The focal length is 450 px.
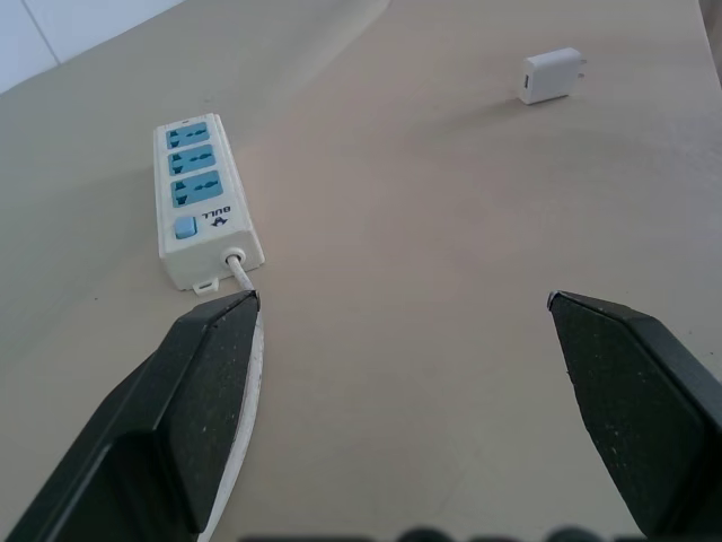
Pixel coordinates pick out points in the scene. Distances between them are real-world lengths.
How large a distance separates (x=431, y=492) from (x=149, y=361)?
15.6 centimetres

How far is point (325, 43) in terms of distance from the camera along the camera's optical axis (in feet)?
1.836

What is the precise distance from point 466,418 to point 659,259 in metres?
0.159

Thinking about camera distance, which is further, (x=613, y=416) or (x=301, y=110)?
(x=301, y=110)

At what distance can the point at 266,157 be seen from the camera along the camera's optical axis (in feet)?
1.257

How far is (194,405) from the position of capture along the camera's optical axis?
66mm

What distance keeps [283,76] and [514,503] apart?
47.7cm

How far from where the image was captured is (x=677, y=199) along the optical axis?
295 millimetres

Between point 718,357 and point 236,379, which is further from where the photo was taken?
point 718,357

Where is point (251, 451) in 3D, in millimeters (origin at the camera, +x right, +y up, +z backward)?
(-52, -84, -207)

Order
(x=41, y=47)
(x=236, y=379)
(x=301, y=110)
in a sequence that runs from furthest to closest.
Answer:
1. (x=41, y=47)
2. (x=301, y=110)
3. (x=236, y=379)

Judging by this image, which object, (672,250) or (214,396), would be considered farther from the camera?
(672,250)

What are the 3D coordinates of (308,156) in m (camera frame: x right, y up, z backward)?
(-0.045, 0.099, -0.379)

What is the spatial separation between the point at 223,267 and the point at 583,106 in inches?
13.28

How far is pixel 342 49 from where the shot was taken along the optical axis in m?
0.543

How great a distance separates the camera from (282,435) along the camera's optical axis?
21.1cm

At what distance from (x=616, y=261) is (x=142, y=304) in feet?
0.958

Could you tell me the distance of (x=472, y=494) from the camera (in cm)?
18.3

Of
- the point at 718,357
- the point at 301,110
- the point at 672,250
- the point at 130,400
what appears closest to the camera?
the point at 130,400

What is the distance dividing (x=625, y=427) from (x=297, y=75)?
50.9 cm

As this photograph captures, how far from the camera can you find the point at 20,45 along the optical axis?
1.769 feet

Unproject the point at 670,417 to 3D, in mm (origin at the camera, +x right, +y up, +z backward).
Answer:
(45, -21, -63)

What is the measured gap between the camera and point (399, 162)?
1.182 feet
